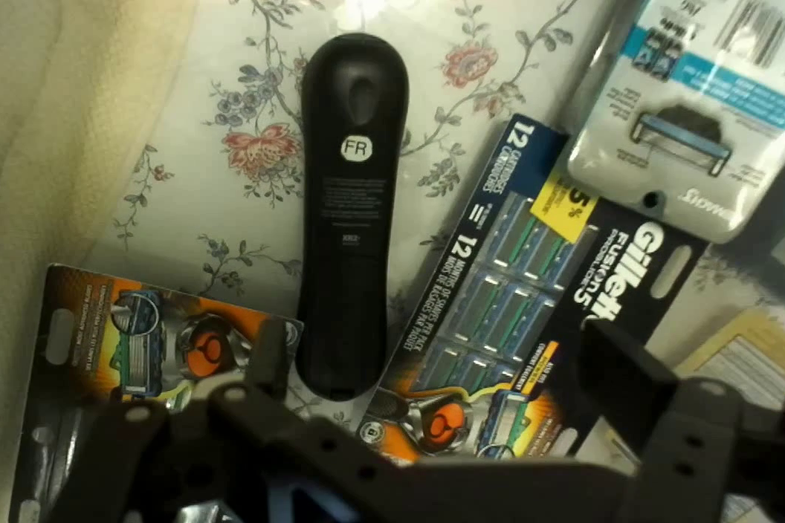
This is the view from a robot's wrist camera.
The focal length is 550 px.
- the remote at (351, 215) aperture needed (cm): 4.4
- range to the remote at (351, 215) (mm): 269
